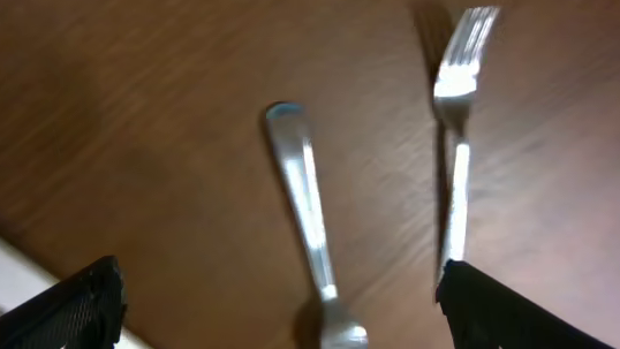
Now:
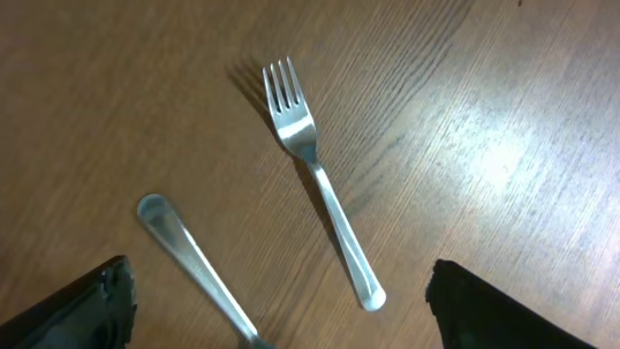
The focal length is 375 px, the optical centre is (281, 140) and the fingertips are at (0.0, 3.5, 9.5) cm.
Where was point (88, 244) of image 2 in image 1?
[196, 133]
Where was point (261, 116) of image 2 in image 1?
[424, 61]
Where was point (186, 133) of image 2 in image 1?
[344, 51]
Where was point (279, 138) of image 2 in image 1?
[433, 94]
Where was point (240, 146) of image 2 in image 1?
[394, 86]
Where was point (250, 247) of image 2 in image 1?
[360, 201]
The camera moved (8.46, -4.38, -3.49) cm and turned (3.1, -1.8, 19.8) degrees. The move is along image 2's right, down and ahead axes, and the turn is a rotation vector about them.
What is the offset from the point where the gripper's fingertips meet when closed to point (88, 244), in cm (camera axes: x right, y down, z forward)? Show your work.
In image 1: (196, 133)
Lens distortion: small
Corrected for the turn = (196, 133) rotated by (-3.1, 1.8, -19.8) degrees = (214, 180)
Shift in x = 214 − 88 = 126 px
Pixels from centre = 214 − 281 = -67 px
Depth = (focal length × move right − pixels from centre × move ahead) ÷ shift = (375 × 8.46 − (-67) × (-3.49)) ÷ 126 = (3172.5 − 233.83) ÷ 126 = 2938.67 ÷ 126 = 23.3 cm
Right of the camera ≈ -12.1 cm
Down from the camera ≈ 6.6 cm
Offset = (right, down, depth) − fingertips = (-12.1, 6.6, 23.3) − (0.0, 3.5, 9.5) = (-12.1, 3.1, 13.8) cm
Is that point where the fingertips would close? no
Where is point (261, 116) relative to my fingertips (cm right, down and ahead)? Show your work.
In image 1: (424, 61)
Lens distortion: small
Corrected for the turn = (424, 61) rotated by (-3.1, 1.8, -19.8) degrees = (404, 35)
Shift in x = 404 − 261 = 143 px
Pixels from centre = 404 − 281 = 123 px
Depth = (focal length × move right − pixels from centre × move ahead) ÷ shift = (375 × 8.46 − 123 × (-3.49)) ÷ 143 = (3172.5 − (-429.27)) ÷ 143 = 3601.77 ÷ 143 = 25.2 cm
Right of the camera = (x − centre x) × depth ÷ focal length = (261 − 281) × 25.2 ÷ 375 = -1.3 cm
Down from the camera = (y − centre y) × depth ÷ focal length = (116 − 140) × 25.2 ÷ 375 = -1.6 cm
Offset = (right, down, depth) − fingertips = (-1.3, -1.6, 25.2) − (0.0, 3.5, 9.5) = (-1.3, -5.1, 15.7) cm
Is that point where the fingertips would close? no
